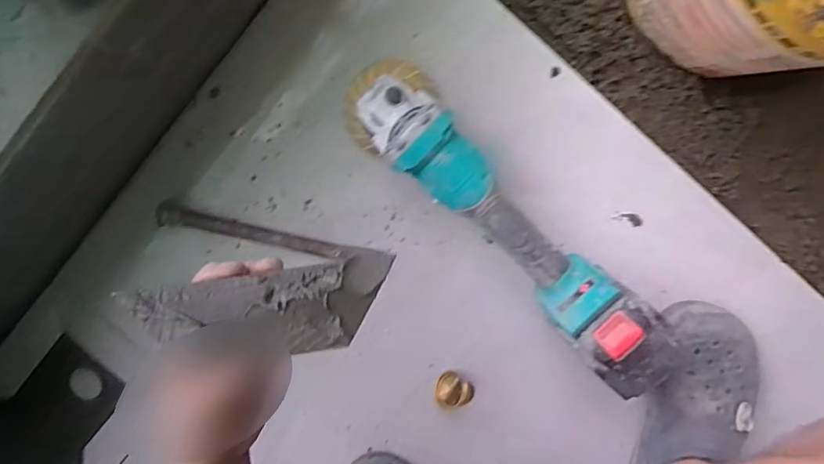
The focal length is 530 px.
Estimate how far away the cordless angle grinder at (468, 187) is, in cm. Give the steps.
Opposite edges: (359, 76), (663, 382)
Actual size ≈ 40.5 cm
Size in the image = √((663 - 359)² + (382 - 76)²) = 431 px
Distance = focal length · actual size / size in the image = 530 · 40.5 / 431 = 49.8 cm
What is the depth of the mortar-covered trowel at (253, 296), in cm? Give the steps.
Opposite edges: (121, 322), (387, 272)
Actual size ≈ 17.0 cm
Size in the image = √((387 - 121)² + (322 - 272)²) = 271 px
Distance = focal length · actual size / size in the image = 530 · 17.0 / 271 = 33.2 cm
